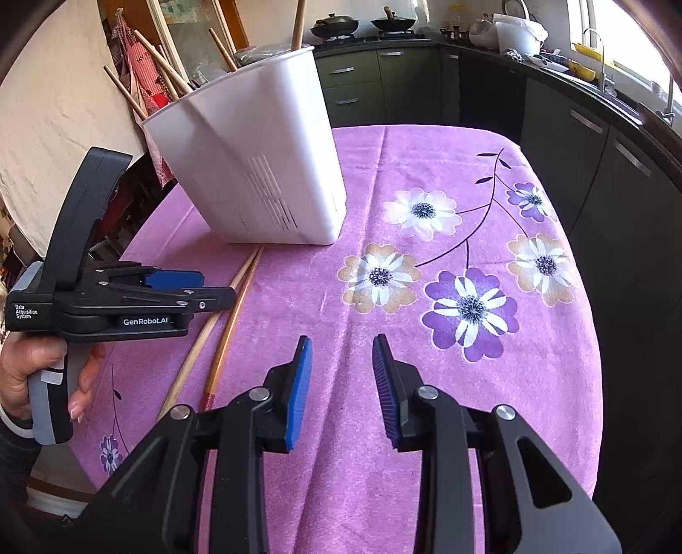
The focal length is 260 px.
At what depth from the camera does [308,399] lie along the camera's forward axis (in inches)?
6.13

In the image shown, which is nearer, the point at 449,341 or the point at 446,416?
the point at 446,416

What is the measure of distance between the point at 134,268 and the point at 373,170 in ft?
0.887

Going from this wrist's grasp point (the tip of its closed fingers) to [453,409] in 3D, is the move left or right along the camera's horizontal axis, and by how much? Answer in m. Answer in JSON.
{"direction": "right", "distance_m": 0.035}

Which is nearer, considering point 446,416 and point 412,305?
point 446,416

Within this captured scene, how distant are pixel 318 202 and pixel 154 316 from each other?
0.447 feet

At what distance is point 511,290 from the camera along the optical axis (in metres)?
0.167

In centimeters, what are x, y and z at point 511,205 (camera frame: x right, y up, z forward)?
(17.4, 7.7, 21.6)

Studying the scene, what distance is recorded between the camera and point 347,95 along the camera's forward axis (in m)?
1.371

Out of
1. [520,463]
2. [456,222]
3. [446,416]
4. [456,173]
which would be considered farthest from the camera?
[456,173]

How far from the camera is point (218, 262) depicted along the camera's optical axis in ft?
0.820

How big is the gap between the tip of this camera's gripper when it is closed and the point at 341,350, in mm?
44

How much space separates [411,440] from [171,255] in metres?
0.325

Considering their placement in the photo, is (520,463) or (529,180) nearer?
(520,463)

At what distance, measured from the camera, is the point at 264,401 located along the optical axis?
0.076 meters

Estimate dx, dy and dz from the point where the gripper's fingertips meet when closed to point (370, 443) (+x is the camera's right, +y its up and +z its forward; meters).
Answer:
(0.018, -0.059, 0.003)

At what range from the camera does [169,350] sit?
0.654 ft

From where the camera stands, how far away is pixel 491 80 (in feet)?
2.391

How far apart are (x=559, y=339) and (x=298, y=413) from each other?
0.590ft

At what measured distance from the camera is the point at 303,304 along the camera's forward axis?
20.0 centimetres

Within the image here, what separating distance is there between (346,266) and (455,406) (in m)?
0.152

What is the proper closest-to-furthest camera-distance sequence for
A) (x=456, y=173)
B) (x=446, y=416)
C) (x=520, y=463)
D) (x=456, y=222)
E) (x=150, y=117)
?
(x=520, y=463)
(x=446, y=416)
(x=150, y=117)
(x=456, y=222)
(x=456, y=173)

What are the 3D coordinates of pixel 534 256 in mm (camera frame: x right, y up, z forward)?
(166, 21, 178)

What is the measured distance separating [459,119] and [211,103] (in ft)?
5.268

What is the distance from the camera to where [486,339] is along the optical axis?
152mm

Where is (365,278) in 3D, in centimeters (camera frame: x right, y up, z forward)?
(2.1, 0.2, 20.1)

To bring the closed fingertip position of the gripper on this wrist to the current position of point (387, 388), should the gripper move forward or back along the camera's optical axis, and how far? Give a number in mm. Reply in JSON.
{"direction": "back", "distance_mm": 41}
